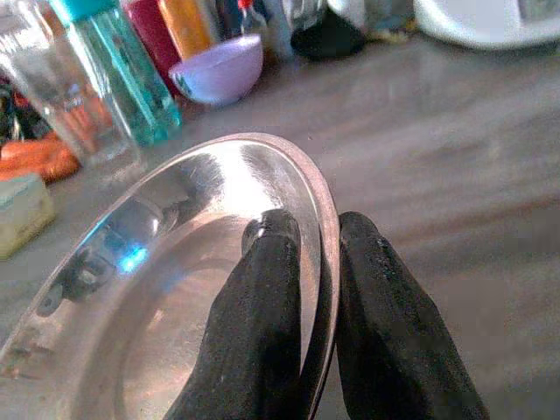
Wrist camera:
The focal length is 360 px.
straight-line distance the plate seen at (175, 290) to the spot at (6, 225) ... 24 cm
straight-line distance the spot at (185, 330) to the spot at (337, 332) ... 10 cm
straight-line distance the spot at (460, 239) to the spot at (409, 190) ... 4 cm
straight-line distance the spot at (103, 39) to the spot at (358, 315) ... 43 cm
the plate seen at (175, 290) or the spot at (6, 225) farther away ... the spot at (6, 225)
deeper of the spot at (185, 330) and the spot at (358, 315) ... the spot at (185, 330)
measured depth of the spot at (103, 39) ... 38 cm
